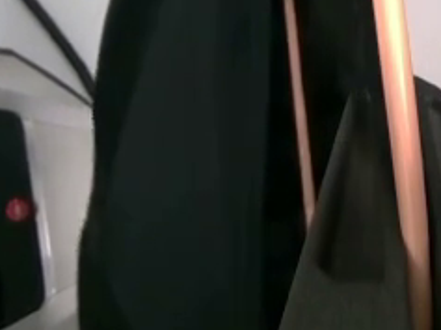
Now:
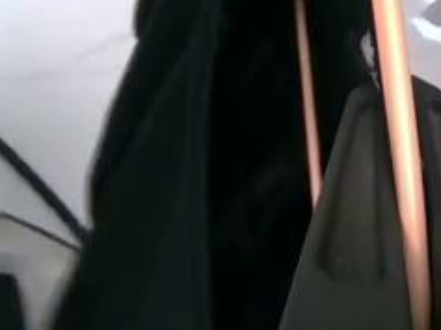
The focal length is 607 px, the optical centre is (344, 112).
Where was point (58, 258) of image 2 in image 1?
[65, 106]
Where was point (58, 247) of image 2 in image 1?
[66, 94]
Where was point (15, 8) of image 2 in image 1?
out of view
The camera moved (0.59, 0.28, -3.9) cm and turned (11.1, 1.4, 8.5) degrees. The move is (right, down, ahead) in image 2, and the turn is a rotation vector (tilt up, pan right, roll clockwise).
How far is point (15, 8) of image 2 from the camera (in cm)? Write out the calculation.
Match in image 1: out of view, so can't triangulate
Depth by eye ≈ 125.9 cm
